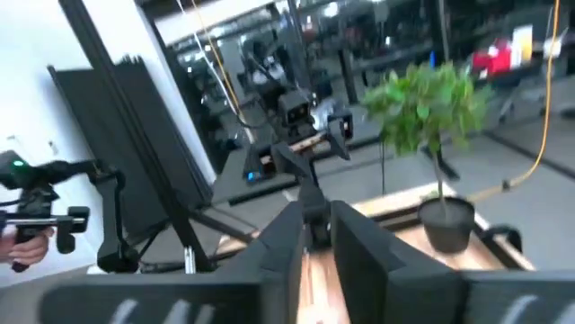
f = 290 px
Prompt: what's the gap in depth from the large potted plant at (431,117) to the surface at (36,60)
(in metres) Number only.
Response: 2.09

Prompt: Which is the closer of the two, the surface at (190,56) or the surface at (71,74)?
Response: surface at (71,74)

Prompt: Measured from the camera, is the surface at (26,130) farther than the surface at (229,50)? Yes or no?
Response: No.

